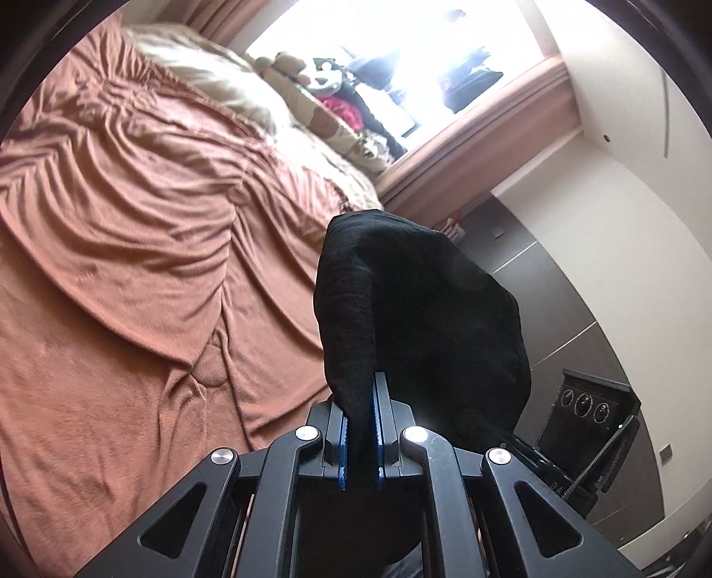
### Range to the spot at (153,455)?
~16.1 cm

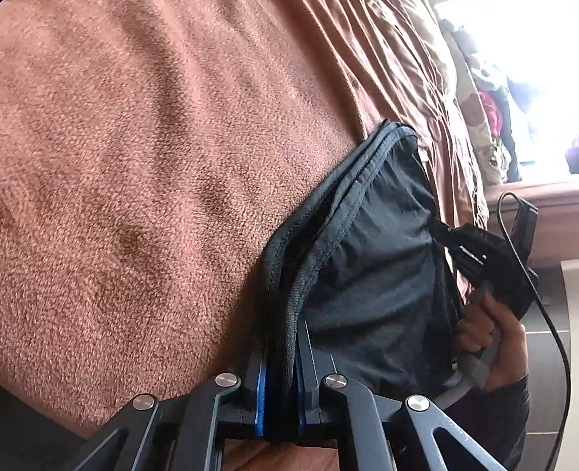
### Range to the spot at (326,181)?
~16.4 cm

